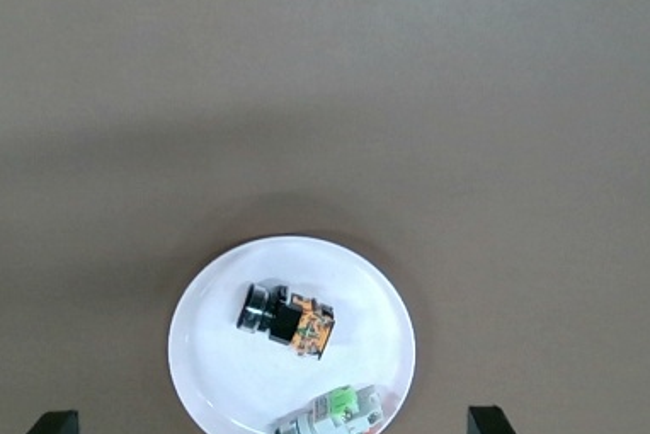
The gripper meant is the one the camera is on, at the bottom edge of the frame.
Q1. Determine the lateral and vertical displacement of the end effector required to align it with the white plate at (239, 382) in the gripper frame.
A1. You'd move 4.6 centimetres left and 13.4 centimetres down.

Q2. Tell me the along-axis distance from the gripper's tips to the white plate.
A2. The white plate is 33.1 centimetres ahead.

